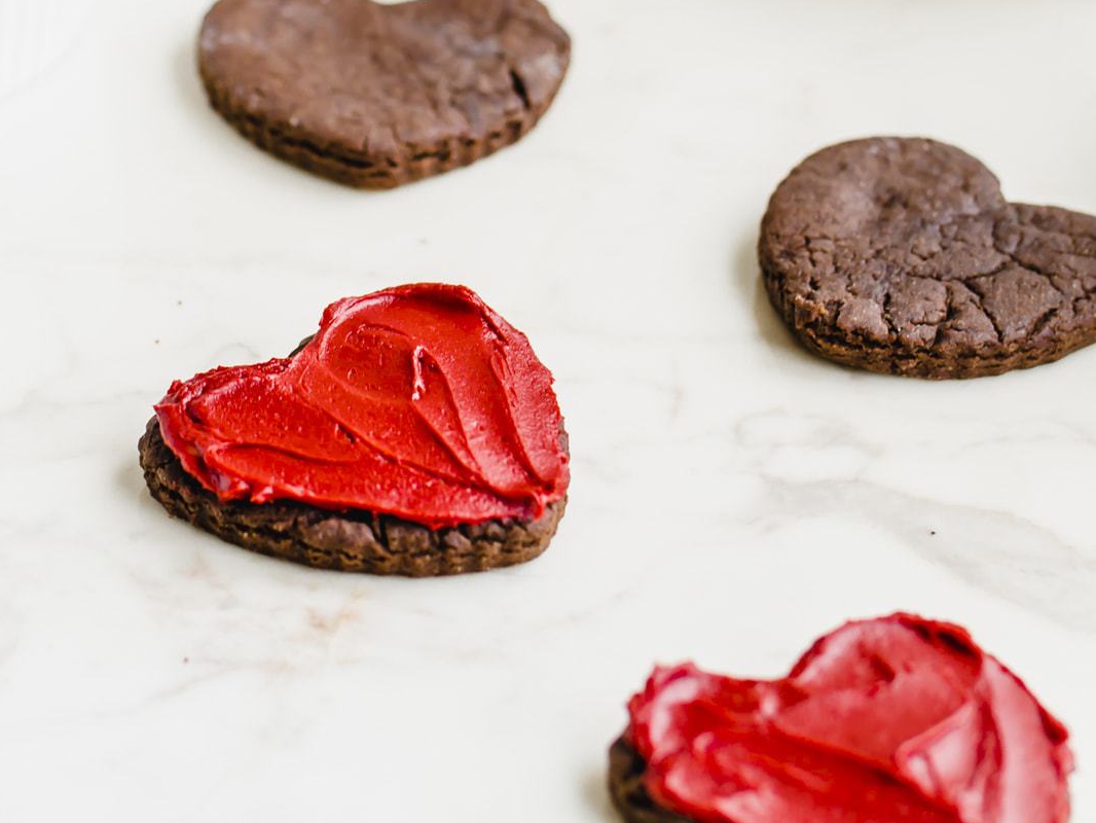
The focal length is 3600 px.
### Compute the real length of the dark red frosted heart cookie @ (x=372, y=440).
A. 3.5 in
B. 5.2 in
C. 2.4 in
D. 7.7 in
C

